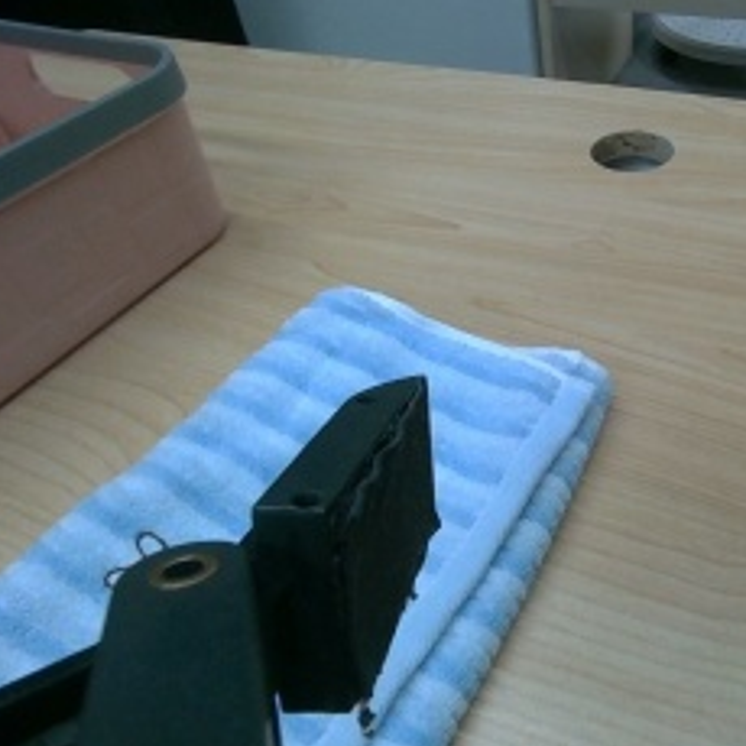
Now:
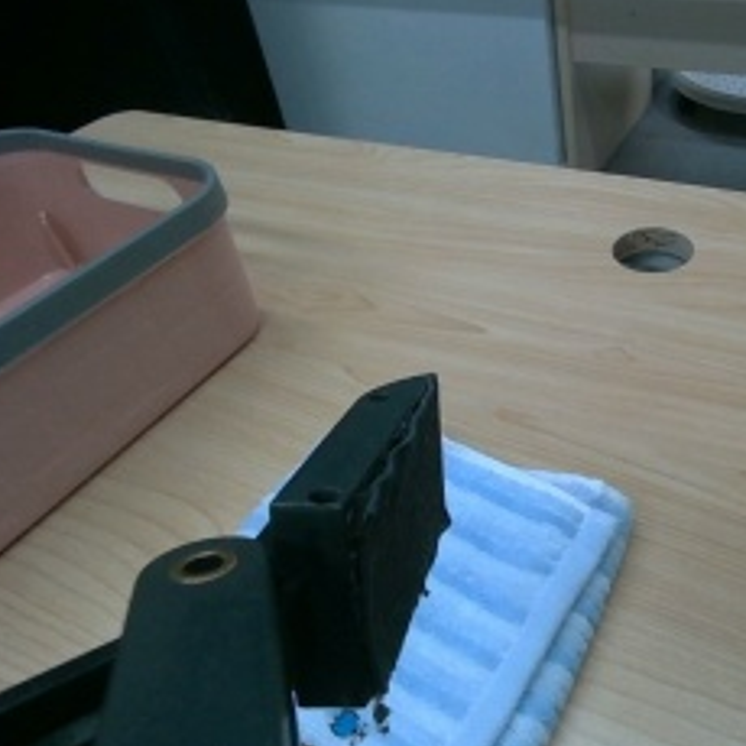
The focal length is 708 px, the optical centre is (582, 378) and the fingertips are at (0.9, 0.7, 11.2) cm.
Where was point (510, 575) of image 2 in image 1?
[485, 441]
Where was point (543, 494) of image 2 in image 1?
[519, 363]
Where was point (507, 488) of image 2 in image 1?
[482, 359]
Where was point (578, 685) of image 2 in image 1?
[556, 546]
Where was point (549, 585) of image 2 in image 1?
[525, 447]
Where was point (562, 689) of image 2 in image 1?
[539, 549]
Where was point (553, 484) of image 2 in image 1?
[529, 355]
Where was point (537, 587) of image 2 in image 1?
[512, 449]
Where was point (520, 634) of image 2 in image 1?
[495, 493]
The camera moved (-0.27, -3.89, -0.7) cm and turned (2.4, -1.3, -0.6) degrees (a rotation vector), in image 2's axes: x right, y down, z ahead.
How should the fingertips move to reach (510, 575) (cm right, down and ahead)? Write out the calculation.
Match in image 1: (485, 441)
Lens distortion: small
Without the rotation = (485, 441) rotated by (-2.4, 1.3, 0.6) degrees = (500, 470)
Shift in y = 470 - 575 = -105 px
Pixels from centre = 470 - 378 = 92 px
Depth = (focal length * move down - pixels from centre * move ahead) / shift = (708 * (-3.89) - 92 * (-0.7)) / (-105) = (-2754.12 - (-64.4)) / (-105) = -2689.72 / (-105) = 25.6 cm
Right of the camera = (x - centre x) * depth / focal length = (510 - 582) * 25.6 / 708 = -2.6 cm
Down from the camera = (y - centre y) * depth / focal length = (575 - 378) * 25.6 / 708 = 7.1 cm
Offset = (right, down, depth) - fingertips = (-2.6, 7.1, 25.6) - (0.9, 0.7, 11.2) = (-3.5, 6.4, 14.4) cm
Would the fingertips close on that exact spot? no
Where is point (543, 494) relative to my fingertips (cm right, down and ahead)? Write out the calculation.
Match in image 1: (519, 363)
Lens distortion: small
Without the rotation = (519, 363) rotated by (-2.4, 1.3, 0.6) degrees = (535, 392)
Shift in y = 392 - 494 = -102 px
Pixels from centre = 392 - 378 = 14 px
Depth = (focal length * move down - pixels from centre * move ahead) / shift = (708 * (-3.89) - 14 * (-0.7)) / (-102) = (-2754.12 - (-9.8)) / (-102) = -2744.32 / (-102) = 26.9 cm
Right of the camera = (x - centre x) * depth / focal length = (543 - 582) * 26.9 / 708 = -1.5 cm
Down from the camera = (y - centre y) * depth / focal length = (494 - 378) * 26.9 / 708 = 4.4 cm
Offset = (right, down, depth) - fingertips = (-1.5, 4.4, 26.9) - (0.9, 0.7, 11.2) = (-2.4, 3.7, 15.7) cm
Would the fingertips close on that exact spot? no
